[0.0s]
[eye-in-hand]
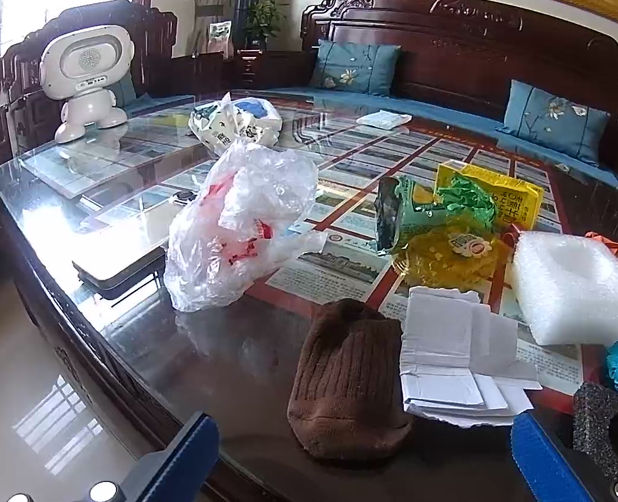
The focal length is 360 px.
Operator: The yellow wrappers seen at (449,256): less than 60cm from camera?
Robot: yes
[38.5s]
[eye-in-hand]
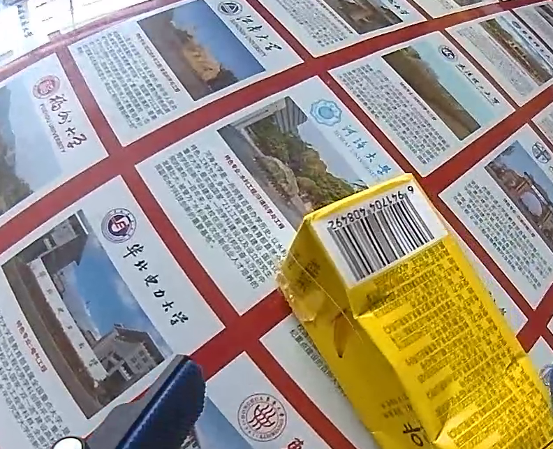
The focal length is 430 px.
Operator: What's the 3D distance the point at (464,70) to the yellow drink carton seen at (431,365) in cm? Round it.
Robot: From the point at (464,70) to the yellow drink carton seen at (431,365) it is 20cm.
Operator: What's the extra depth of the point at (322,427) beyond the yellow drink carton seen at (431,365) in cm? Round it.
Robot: The point at (322,427) is more remote from the camera than the yellow drink carton seen at (431,365) by 3cm.
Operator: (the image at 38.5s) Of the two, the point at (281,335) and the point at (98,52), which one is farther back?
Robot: Looking at the point at (281,335) and the point at (98,52), the one further back is the point at (98,52).
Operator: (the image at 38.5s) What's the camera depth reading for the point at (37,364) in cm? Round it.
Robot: The point at (37,364) lies at roughly 13cm from the camera.
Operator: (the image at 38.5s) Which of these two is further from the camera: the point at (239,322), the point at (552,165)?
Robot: Measured from the camera, the farther of the point at (239,322) and the point at (552,165) is the point at (552,165).
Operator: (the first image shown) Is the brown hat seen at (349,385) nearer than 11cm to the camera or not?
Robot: no
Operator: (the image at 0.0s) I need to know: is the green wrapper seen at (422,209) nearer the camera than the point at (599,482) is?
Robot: no
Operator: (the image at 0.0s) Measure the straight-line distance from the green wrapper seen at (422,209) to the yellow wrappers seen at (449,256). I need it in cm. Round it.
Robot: distance from the green wrapper seen at (422,209) to the yellow wrappers seen at (449,256) is roughly 7cm
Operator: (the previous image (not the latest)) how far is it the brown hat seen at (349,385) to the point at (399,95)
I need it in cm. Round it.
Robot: Between the brown hat seen at (349,385) and the point at (399,95), the distance is 202cm.
